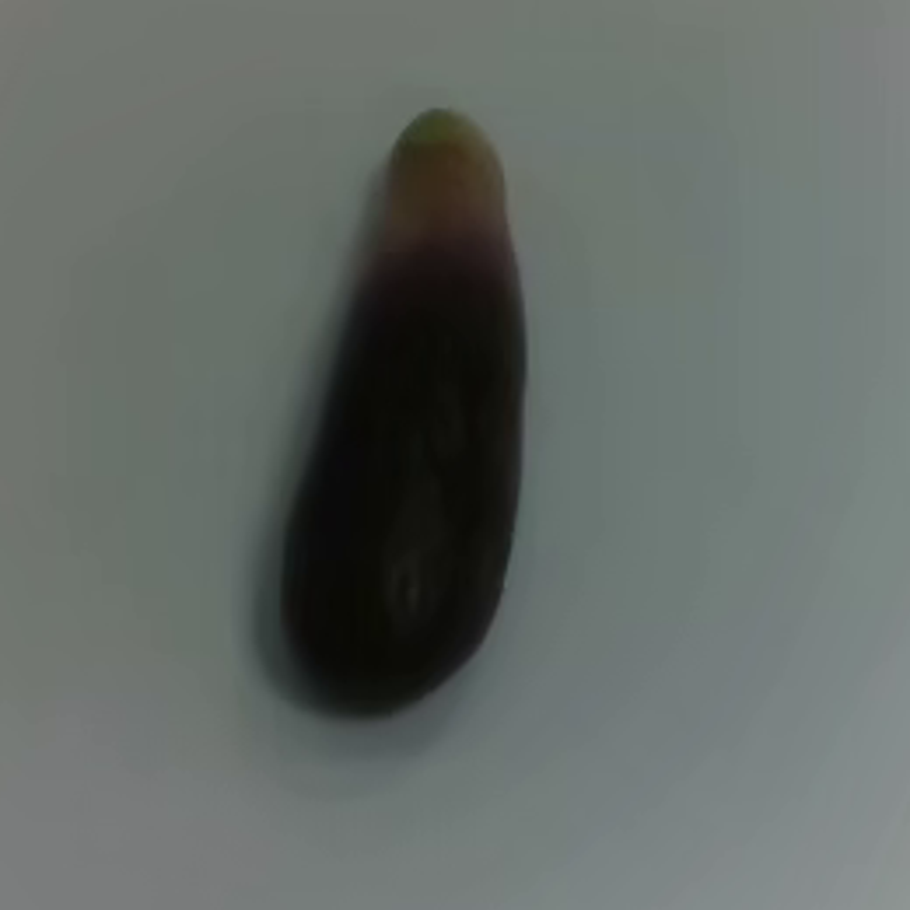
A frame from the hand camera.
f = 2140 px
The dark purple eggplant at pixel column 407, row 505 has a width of 3.9 cm.
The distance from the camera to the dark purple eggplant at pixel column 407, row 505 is 40.5 cm.
